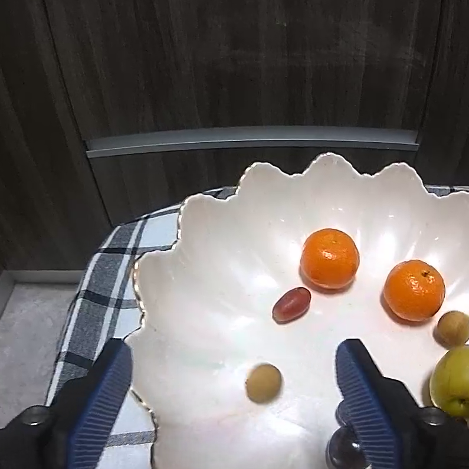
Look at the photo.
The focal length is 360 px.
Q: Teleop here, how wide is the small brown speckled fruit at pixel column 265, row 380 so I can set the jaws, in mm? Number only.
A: 22
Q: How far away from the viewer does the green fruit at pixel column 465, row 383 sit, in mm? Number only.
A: 165
